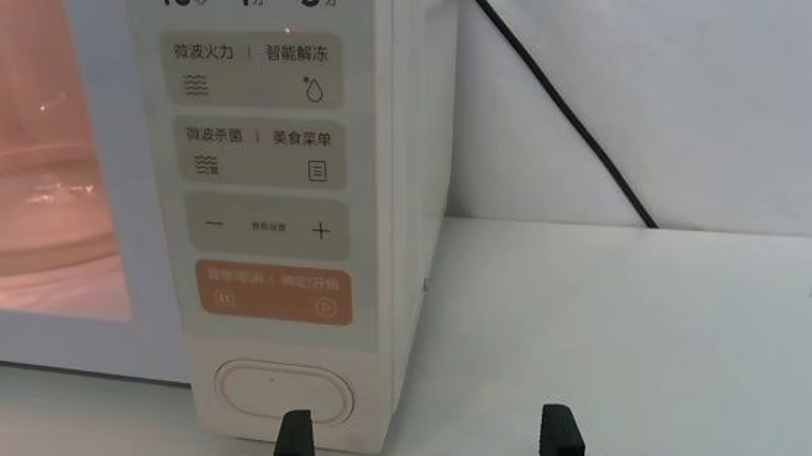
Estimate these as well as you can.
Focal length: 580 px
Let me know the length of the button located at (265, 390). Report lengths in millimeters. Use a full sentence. Measured along its longest side, the button located at (265, 390) is about 57 mm.
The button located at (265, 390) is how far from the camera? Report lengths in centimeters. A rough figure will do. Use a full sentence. From the viewpoint of this photo, the button located at (265, 390) is 23 cm away.
